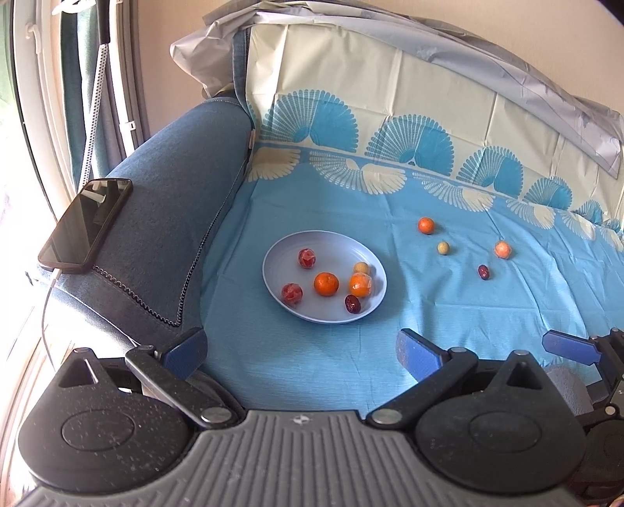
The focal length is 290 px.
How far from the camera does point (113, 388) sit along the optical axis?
63 millimetres

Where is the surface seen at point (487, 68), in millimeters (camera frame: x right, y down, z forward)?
(525, -549, 568)

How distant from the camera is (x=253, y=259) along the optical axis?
478mm

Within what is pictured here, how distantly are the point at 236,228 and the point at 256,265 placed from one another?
10.9cm

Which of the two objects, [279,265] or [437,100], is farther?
[437,100]

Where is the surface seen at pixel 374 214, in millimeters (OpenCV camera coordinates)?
(156, -103, 628)

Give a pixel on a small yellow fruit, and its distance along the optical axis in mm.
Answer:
(443, 248), 549 mm

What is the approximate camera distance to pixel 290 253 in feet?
1.616

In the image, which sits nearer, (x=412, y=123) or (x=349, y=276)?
(x=349, y=276)

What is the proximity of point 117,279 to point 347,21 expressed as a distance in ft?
2.465

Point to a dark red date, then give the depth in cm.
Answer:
(483, 272), 51.0 cm

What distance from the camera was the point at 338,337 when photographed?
401mm

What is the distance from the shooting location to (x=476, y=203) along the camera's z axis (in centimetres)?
71.6

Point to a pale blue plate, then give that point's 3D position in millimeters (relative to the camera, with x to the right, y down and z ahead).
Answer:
(281, 250), at (-38, -18, 489)

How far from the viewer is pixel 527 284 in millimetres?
507

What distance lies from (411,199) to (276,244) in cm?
39.9

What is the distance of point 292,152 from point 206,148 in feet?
1.008

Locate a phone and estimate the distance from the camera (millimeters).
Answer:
(85, 224), 268 millimeters

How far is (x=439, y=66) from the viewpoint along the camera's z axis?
602 millimetres

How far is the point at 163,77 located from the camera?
31.90 inches

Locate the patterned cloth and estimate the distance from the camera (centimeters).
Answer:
[390, 116], 69.9 centimeters

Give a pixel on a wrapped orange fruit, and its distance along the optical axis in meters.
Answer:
(502, 249), 0.560 meters
